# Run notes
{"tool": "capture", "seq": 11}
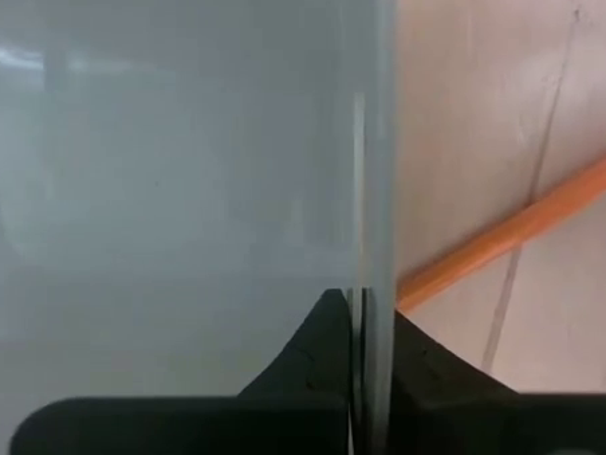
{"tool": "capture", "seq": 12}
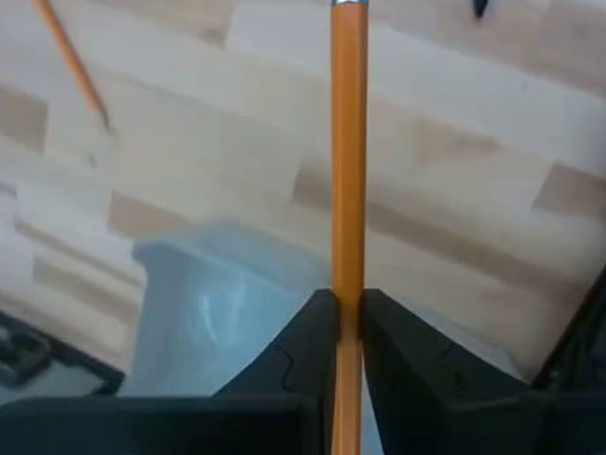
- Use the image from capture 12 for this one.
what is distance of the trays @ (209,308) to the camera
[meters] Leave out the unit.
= 0.375
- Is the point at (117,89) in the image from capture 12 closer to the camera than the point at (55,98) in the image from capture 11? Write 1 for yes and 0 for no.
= 0
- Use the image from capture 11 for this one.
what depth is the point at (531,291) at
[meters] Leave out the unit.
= 0.127
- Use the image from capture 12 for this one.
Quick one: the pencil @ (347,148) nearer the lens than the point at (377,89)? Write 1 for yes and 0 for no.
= 1
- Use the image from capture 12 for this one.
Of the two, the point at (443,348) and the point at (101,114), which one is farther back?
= point at (101,114)
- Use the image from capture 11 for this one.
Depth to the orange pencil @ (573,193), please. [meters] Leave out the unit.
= 0.115
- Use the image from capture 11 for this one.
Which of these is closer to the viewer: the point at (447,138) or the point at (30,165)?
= point at (447,138)
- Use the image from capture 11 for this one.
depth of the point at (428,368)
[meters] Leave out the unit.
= 0.066
